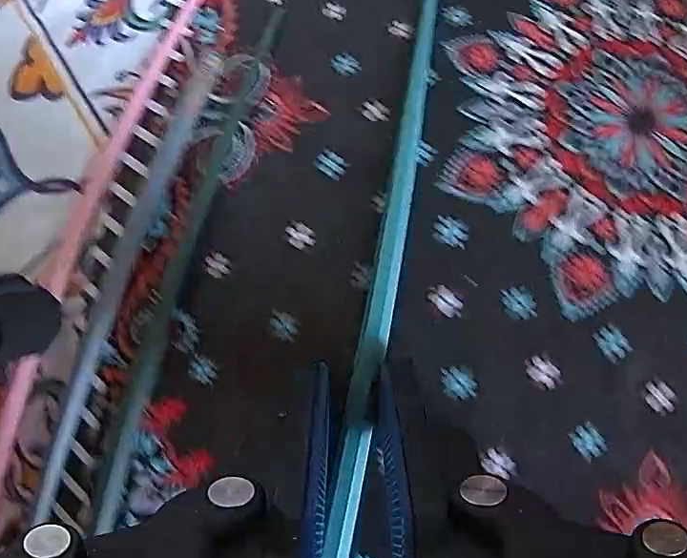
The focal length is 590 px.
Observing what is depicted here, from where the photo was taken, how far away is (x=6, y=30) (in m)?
0.194

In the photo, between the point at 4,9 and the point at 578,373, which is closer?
the point at 578,373

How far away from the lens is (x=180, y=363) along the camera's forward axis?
0.460 feet

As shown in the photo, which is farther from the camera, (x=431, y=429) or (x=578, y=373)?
(x=578, y=373)

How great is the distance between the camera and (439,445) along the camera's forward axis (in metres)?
0.093

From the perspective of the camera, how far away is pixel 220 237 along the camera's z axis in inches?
5.84

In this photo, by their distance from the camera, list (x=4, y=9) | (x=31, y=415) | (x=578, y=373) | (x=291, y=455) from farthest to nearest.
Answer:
(x=4, y=9)
(x=31, y=415)
(x=578, y=373)
(x=291, y=455)

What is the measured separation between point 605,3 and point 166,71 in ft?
0.444

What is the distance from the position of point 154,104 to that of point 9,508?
127 mm

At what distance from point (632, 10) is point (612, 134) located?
46 mm

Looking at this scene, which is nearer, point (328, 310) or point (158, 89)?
point (328, 310)

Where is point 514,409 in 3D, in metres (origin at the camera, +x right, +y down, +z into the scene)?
(0.037, 0.029, 0.123)

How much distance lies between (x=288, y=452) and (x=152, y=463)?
0.200ft

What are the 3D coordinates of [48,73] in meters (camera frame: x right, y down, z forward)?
(-0.105, -0.071, 0.181)

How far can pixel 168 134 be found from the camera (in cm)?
16.0

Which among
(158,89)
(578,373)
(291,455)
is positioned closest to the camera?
(291,455)

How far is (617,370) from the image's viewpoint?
120 mm

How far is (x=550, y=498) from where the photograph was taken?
0.379ft

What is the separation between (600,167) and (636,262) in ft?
0.085

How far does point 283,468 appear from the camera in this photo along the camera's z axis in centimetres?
8.7

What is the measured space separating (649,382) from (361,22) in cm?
12.4

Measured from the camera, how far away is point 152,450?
0.135 m

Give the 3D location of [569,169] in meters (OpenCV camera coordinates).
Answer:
(0.056, -0.026, 0.136)
